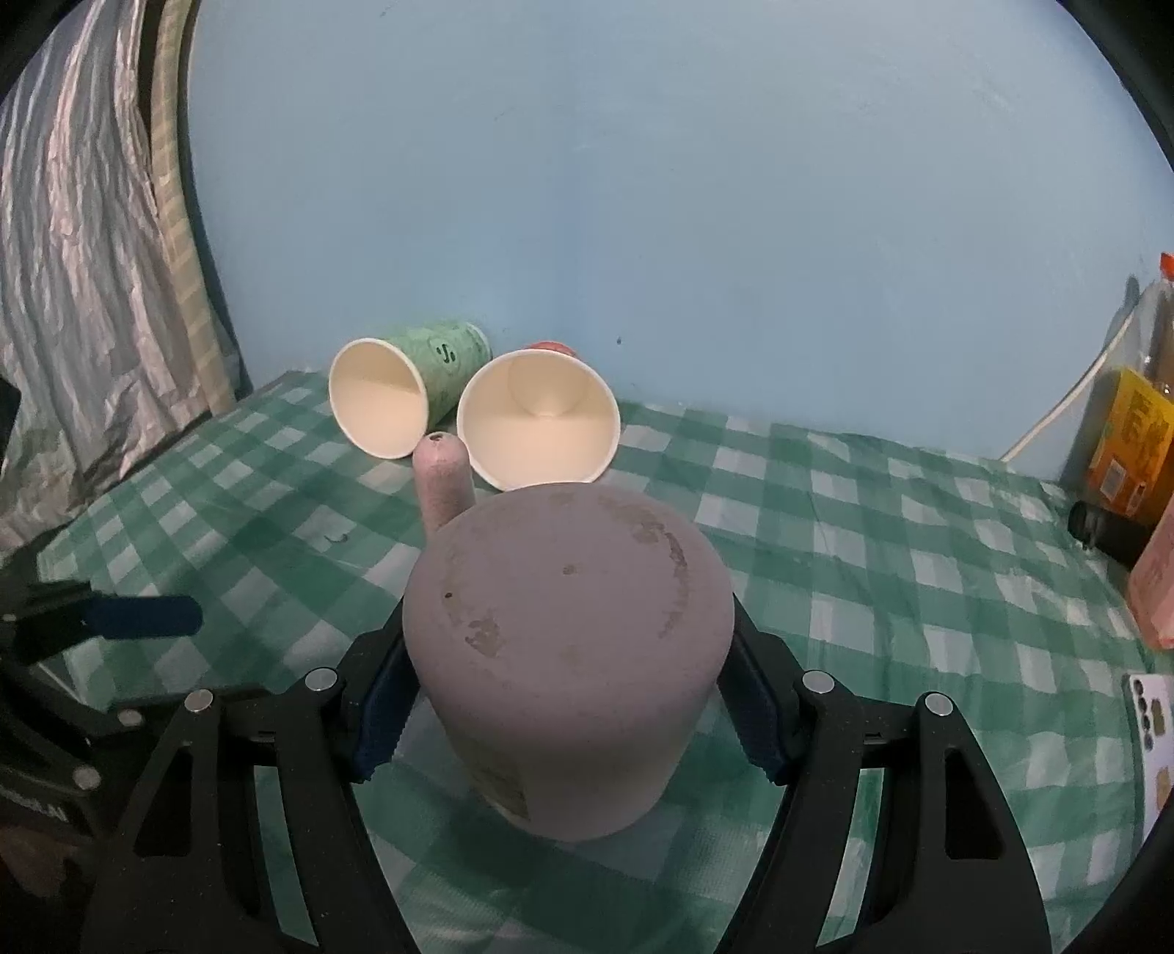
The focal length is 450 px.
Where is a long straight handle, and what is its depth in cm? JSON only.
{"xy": [440, 476], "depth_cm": 12.8}
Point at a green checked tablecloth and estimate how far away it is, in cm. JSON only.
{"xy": [880, 556], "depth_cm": 21.2}
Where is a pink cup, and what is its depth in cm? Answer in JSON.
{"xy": [572, 660], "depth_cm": 6.9}
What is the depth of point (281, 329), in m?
0.470
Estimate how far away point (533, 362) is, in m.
0.238
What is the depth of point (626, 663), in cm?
7.0
